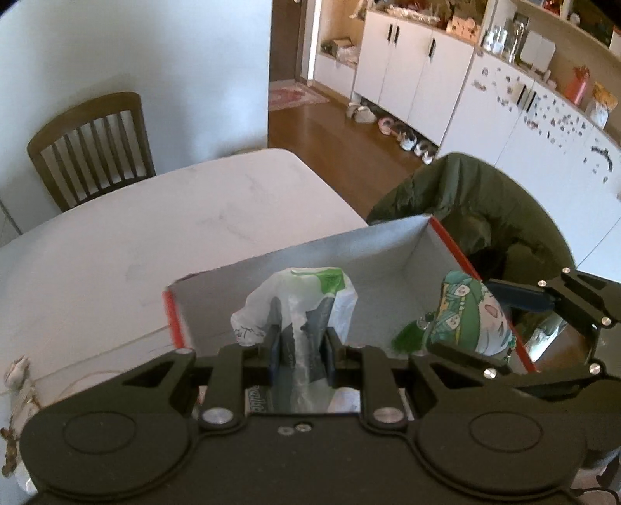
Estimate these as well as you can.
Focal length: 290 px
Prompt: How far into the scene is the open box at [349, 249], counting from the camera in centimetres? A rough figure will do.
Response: Approx. 28 cm

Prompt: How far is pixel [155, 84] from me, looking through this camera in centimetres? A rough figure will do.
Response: Approx. 81 cm

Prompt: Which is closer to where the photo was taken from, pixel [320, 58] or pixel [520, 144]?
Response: Pixel [520, 144]

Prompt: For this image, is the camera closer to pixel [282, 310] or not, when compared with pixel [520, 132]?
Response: Yes

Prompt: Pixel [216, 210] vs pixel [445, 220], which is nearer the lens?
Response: Pixel [216, 210]

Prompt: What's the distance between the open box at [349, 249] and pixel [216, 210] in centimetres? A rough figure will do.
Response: Approx. 23 cm

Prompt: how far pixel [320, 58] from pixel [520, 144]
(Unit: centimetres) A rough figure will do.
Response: Approx. 200 cm

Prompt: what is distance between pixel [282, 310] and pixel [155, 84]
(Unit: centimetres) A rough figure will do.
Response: Approx. 109 cm

